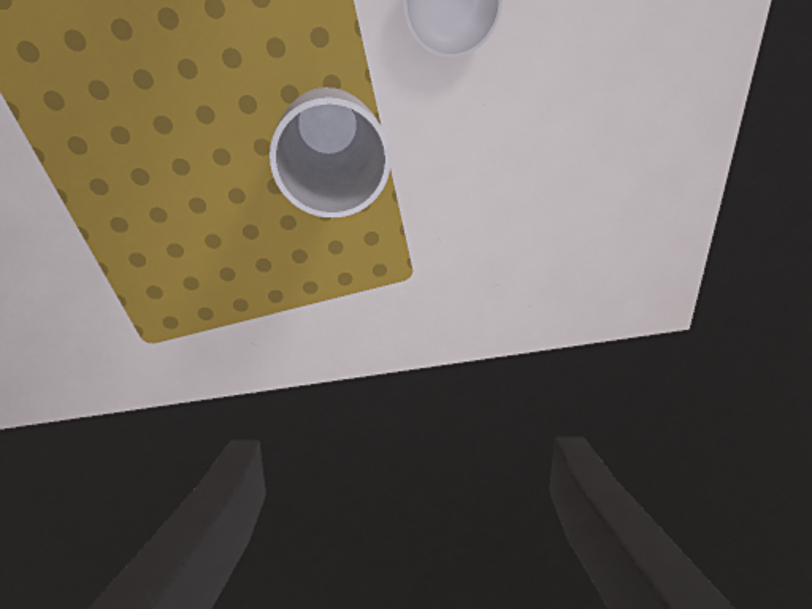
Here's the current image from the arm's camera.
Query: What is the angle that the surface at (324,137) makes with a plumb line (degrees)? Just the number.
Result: 90
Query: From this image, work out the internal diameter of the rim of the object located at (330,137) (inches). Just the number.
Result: 3.2
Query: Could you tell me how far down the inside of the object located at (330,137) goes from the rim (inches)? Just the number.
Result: 5.0
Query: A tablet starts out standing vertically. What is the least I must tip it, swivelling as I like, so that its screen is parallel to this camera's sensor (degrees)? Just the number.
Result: 59
